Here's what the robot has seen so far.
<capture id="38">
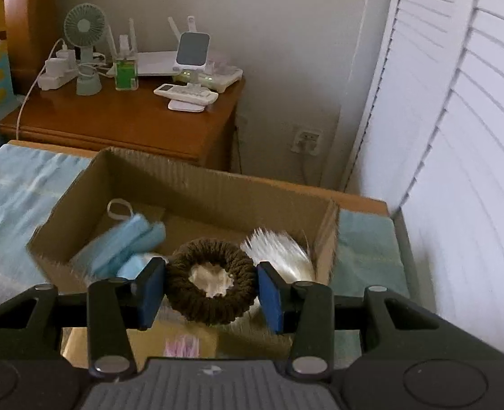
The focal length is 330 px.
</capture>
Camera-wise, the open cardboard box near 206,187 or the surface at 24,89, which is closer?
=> open cardboard box near 206,187
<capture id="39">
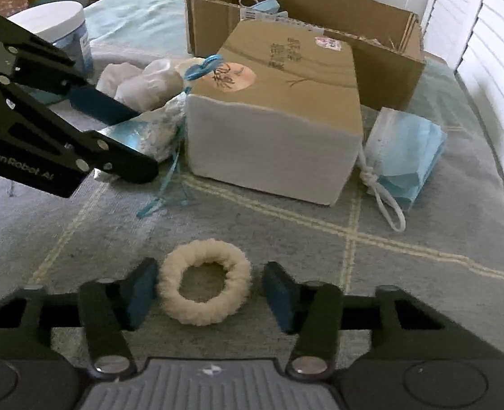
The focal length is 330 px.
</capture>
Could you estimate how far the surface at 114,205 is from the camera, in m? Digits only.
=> 0.188
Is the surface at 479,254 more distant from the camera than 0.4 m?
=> No
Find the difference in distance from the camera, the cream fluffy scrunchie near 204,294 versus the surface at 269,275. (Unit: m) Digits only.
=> 0.034
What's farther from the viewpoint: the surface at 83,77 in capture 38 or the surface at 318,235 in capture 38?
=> surface at 83,77 in capture 38
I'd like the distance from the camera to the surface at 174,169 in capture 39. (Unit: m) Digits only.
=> 0.203
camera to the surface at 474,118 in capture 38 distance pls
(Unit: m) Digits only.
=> 0.265
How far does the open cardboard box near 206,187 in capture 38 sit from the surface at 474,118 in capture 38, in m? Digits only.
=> 0.272
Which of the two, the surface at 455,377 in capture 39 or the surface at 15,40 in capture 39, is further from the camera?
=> surface at 15,40 in capture 39
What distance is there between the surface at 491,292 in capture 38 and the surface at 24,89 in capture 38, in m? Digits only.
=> 0.990
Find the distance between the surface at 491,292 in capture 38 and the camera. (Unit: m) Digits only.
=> 0.204
